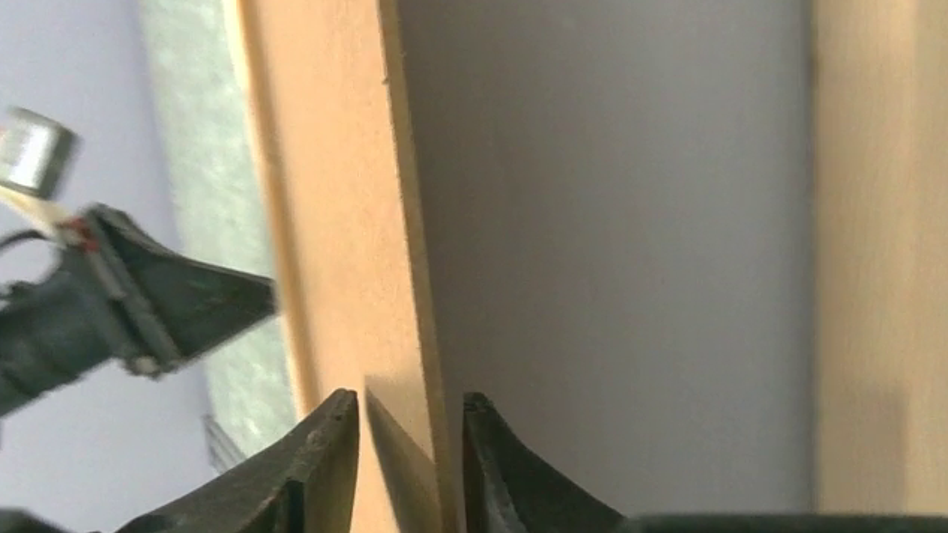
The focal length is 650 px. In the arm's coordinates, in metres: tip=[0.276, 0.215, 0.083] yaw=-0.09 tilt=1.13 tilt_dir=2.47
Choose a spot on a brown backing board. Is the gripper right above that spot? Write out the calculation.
Brown backing board: at (894, 12)
Where the gripper would land: (610, 354)
Gap right in the image: about 0.056 m
Gap up in the image: about 0.080 m
Image right, in the arm's axes = (cos(yaw), sin(yaw)) = (cos(-0.09), sin(-0.09)) = (0.996, -0.090)
Image up, in the arm's axes = (-sin(yaw), cos(yaw)) = (0.090, 0.996)
Move = gap right * image right + gap up * image up = 0.056 * (0.996, -0.090) + 0.080 * (0.090, 0.996) = (0.063, 0.075) m
New position = tip + move = (0.276, 0.215) + (0.063, 0.075) = (0.339, 0.290) m
Length of the move = sqrt(0.063^2 + 0.075^2) = 0.098 m
Lined up (within 0.02 m)? 0.098 >= 0.02, so no
